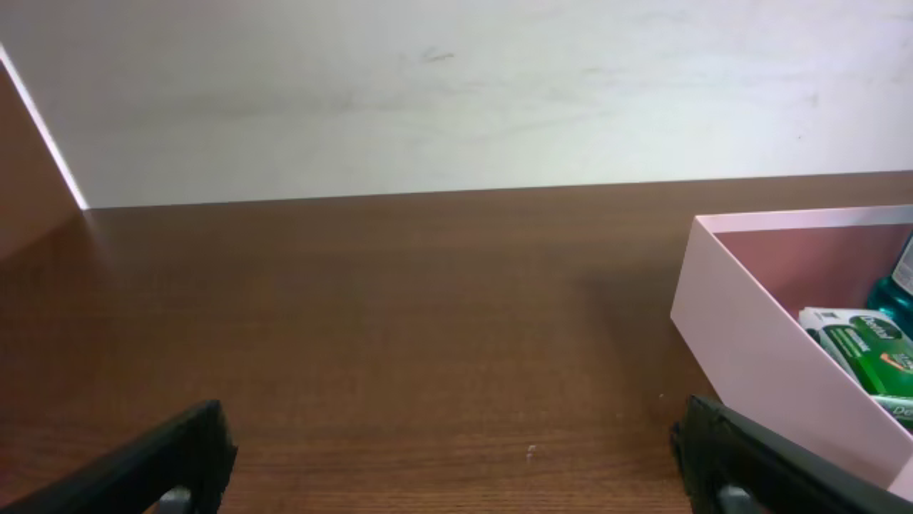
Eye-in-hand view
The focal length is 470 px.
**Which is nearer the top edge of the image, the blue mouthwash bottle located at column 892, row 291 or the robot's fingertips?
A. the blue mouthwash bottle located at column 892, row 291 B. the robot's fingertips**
A

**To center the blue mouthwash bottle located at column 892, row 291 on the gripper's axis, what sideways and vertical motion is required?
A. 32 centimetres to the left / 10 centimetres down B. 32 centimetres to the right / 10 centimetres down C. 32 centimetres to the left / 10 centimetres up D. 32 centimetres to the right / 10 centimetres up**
B

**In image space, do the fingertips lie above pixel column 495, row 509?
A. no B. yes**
B

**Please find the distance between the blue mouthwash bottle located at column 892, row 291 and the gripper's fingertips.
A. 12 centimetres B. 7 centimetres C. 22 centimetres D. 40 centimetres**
D

